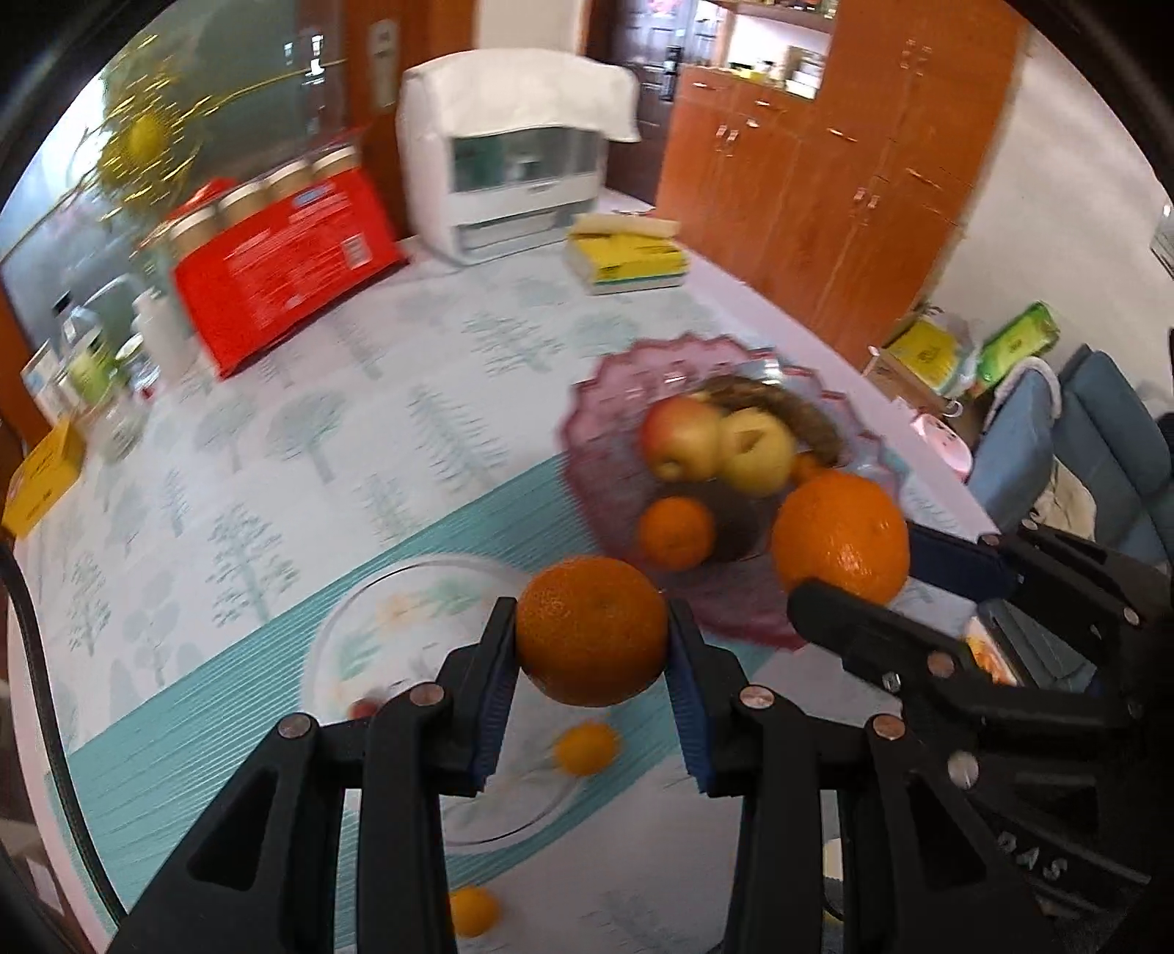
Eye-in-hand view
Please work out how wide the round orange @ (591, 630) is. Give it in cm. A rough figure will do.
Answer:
About 4 centimetres.
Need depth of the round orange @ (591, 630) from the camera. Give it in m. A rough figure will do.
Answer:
That's 0.10 metres.
